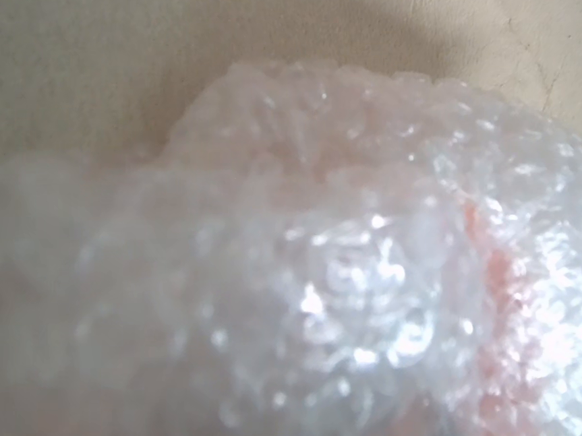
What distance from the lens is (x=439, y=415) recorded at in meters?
0.08

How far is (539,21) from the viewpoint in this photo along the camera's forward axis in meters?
0.16

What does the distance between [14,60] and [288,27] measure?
5.9 centimetres

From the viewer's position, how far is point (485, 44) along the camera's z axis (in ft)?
0.50

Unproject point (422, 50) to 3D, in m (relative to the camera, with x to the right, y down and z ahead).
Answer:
(0.043, -0.052, 0.140)

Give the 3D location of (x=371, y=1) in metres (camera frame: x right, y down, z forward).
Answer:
(0.024, -0.061, 0.127)

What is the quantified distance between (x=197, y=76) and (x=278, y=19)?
25 mm

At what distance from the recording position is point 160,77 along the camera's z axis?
0.11 m

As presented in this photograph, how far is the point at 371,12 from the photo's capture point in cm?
12.8

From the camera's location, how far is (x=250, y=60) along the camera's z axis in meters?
0.12

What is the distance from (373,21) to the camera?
0.13 meters

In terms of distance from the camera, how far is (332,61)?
12.7 centimetres

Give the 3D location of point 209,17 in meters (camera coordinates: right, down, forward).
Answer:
(-0.019, -0.046, 0.110)

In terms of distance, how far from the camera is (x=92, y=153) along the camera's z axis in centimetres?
10.8
